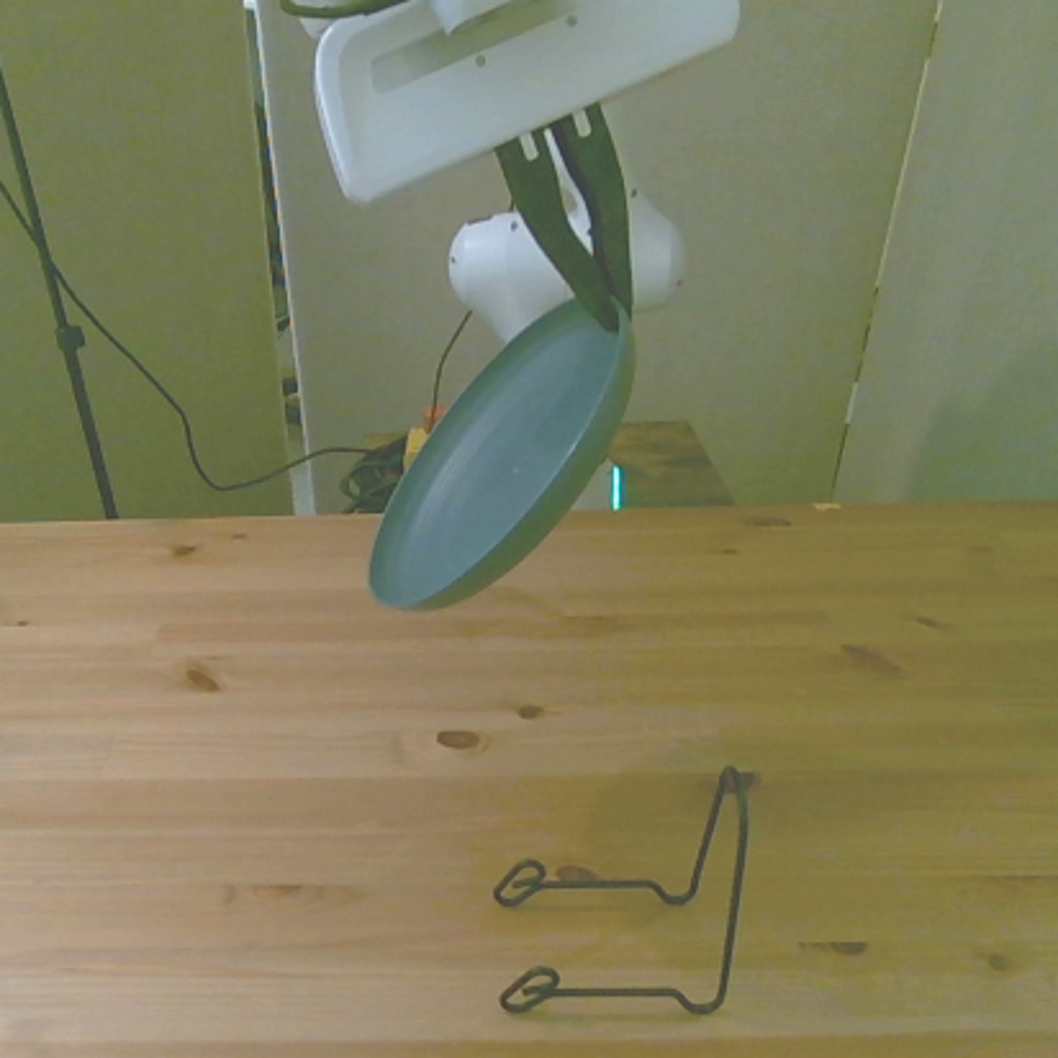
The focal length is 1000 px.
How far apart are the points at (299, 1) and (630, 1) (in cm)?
15.0
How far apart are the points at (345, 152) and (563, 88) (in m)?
0.105
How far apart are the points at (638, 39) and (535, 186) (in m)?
0.077
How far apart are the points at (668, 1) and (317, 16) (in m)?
0.160
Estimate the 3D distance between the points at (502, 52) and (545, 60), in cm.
2.0
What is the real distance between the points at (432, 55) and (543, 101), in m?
0.054
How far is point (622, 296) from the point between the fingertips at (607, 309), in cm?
1.3
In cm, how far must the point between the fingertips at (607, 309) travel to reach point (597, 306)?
1.4
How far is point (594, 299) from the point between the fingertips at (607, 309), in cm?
1.6
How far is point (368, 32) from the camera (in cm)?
44.1
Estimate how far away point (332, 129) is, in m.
0.451
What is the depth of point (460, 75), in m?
0.453
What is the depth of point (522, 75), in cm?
45.6
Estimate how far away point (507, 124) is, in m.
0.461
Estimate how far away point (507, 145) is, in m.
0.469
